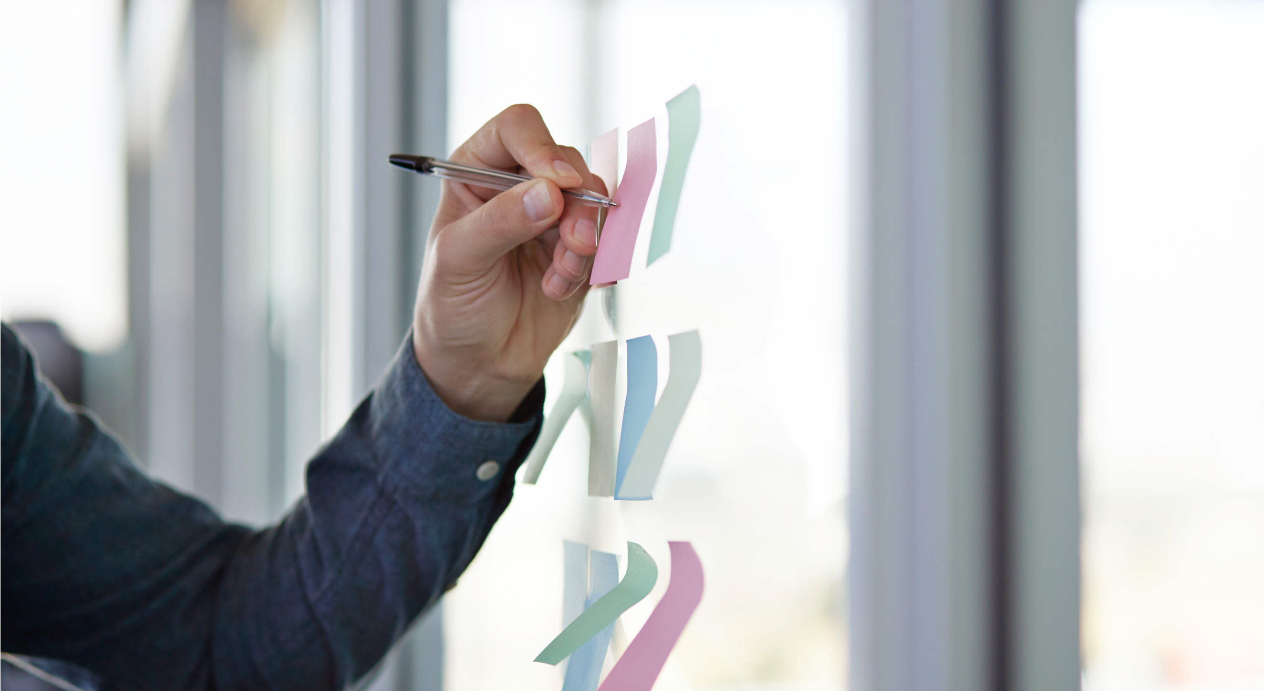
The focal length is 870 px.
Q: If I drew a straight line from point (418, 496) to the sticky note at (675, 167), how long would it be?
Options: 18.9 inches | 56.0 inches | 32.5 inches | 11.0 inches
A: 11.0 inches
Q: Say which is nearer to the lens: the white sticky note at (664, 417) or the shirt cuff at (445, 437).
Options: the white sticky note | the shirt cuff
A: the white sticky note
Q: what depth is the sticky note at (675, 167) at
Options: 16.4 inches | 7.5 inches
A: 16.4 inches
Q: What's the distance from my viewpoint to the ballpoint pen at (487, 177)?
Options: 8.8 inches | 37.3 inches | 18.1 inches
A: 18.1 inches
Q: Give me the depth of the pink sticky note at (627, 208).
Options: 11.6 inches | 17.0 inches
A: 17.0 inches
